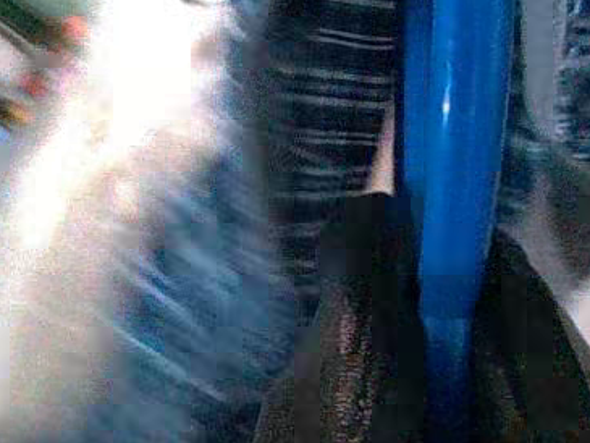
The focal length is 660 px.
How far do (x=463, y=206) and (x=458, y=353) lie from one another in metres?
0.016

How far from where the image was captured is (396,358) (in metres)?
0.063

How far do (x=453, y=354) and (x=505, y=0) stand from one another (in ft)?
0.120

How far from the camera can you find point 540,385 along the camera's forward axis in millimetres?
60

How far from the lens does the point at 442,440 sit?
0.219ft

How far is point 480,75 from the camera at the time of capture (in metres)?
0.064

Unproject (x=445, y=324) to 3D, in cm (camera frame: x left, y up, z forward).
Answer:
(-1.6, -1.1, 6.9)

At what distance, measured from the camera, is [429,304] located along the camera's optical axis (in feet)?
0.226

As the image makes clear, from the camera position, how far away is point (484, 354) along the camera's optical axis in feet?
0.215

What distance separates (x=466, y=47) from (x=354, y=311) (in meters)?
0.029

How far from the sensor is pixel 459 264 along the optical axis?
0.067m

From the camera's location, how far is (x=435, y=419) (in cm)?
6.7

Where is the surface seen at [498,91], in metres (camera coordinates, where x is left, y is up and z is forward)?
(-0.020, 0.013, 0.064)

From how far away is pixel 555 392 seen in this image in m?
0.060

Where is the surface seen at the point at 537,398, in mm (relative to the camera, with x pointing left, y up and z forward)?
(-23, -17, 59)
